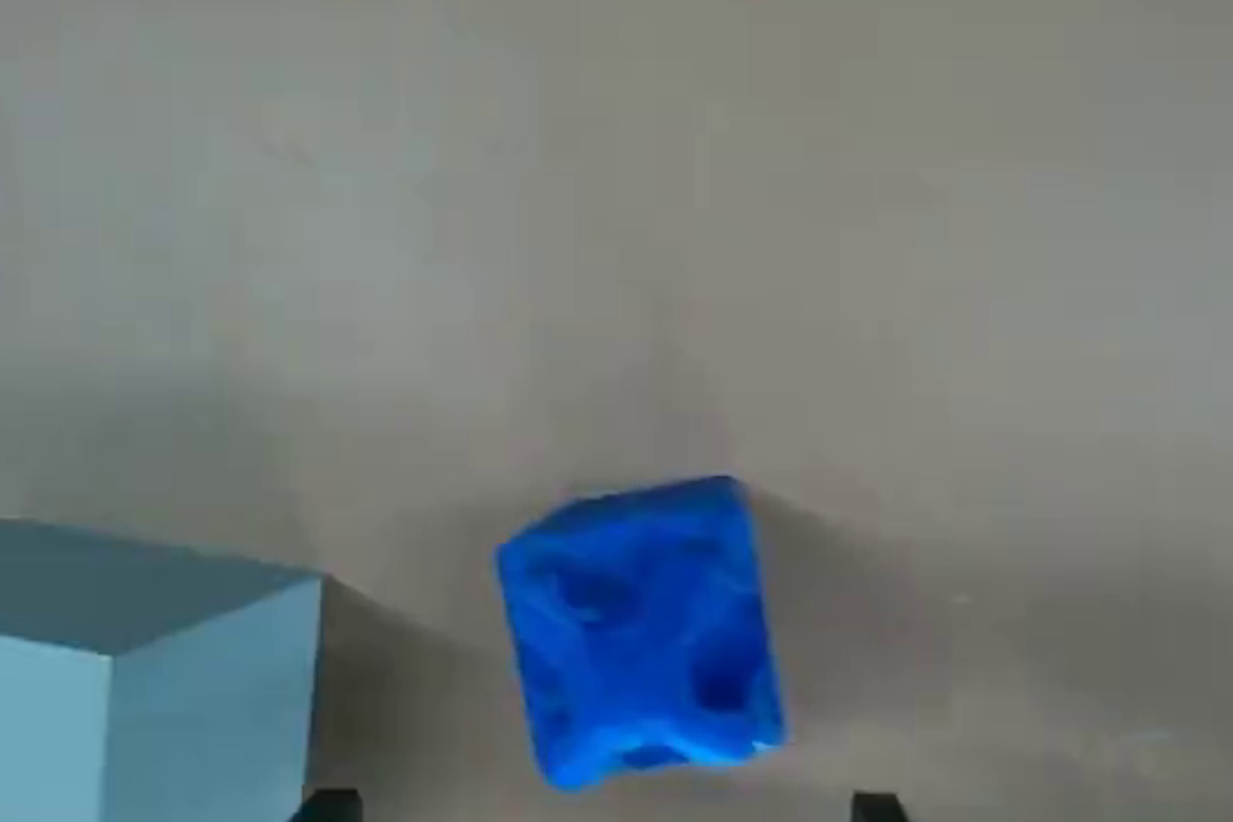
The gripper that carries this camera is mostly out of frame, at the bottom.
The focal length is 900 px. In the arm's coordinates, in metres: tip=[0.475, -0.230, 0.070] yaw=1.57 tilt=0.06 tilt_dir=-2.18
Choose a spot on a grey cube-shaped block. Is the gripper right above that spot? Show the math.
Grey cube-shaped block: pixel (114, 690)
Where the gripper would land: (645, 692)
Gap right in the picture: about -0.086 m
Gap up in the picture: about 0.021 m
Picture right, in the arm's axes = (cos(yaw), sin(yaw)) = (cos(1.57), sin(1.57)) = (0.001, 1.000)
Picture up, in the arm's axes = (-sin(yaw), cos(yaw)) = (-1.000, 0.001)
Move = gap right * picture right + gap up * picture up = -0.086 * (0.001, 1.000) + 0.021 * (-1.000, 0.001) = (-0.021, -0.086) m
Goal = tip + move = (0.475, -0.230) + (-0.021, -0.086) = (0.454, -0.316) m
Distance to move = sqrt((-0.021)^2 + (-0.086)^2) = 0.089 m
Lined up (within 0.02 m)? 0.089 >= 0.02, so no
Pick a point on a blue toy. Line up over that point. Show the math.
Blue toy: pixel (632, 588)
Where the gripper would land: (645, 692)
Gap right in the picture: about 0.005 m
Gap up in the picture: about 0.040 m
Picture right, in the arm's axes = (cos(yaw), sin(yaw)) = (cos(1.57), sin(1.57)) = (0.001, 1.000)
Picture up, in the arm's axes = (-sin(yaw), cos(yaw)) = (-1.000, 0.001)
Move = gap right * picture right + gap up * picture up = 0.005 * (0.001, 1.000) + 0.040 * (-1.000, 0.001) = (-0.040, 0.005) m
Goal = tip + move = (0.475, -0.230) + (-0.040, 0.005) = (0.435, -0.225) m
Distance to move = sqrt((-0.040)^2 + 0.005^2) = 0.040 m
Lined up already (within 0.02 m)? 0.040 >= 0.02, so no
